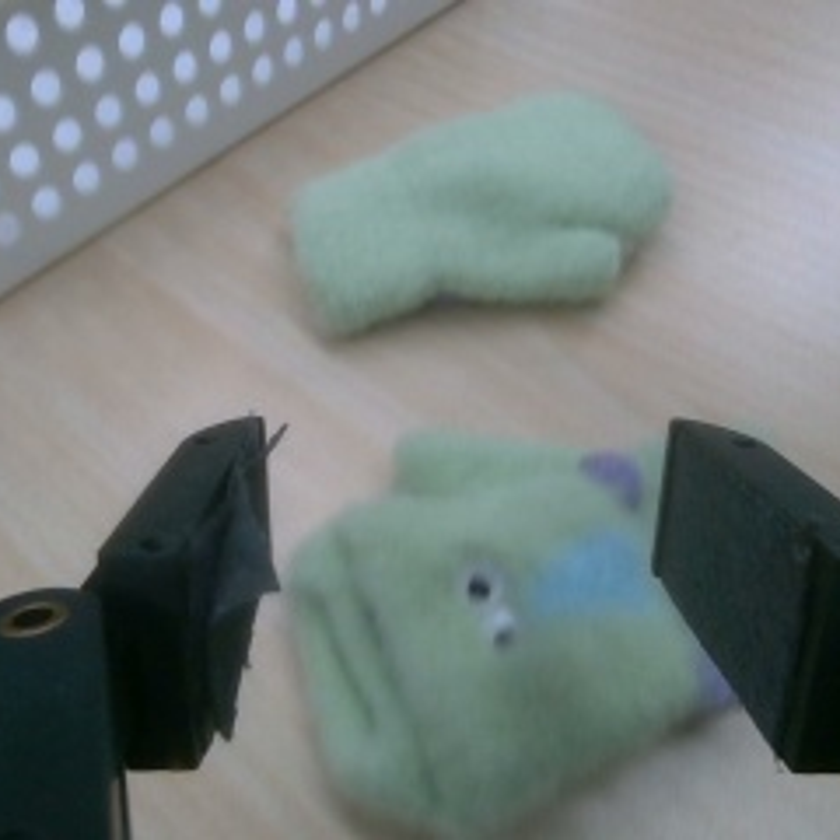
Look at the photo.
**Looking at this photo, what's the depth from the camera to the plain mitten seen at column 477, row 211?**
22.2 centimeters.

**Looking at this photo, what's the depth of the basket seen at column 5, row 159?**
21.3 centimeters.

